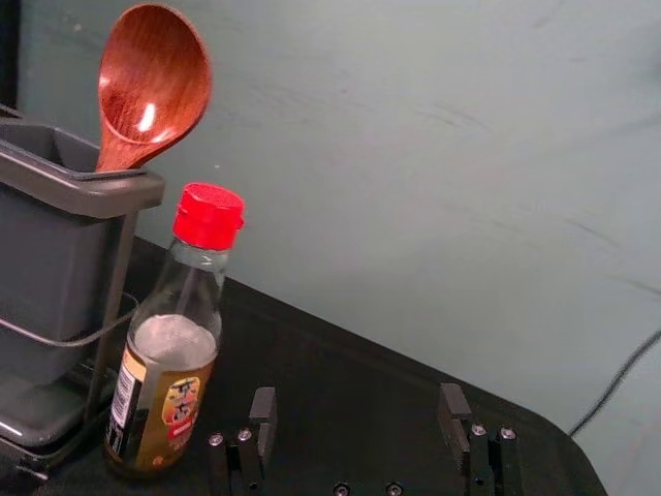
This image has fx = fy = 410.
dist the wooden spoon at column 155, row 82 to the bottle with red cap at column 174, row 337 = 12.7 cm
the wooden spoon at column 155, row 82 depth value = 20.1 cm
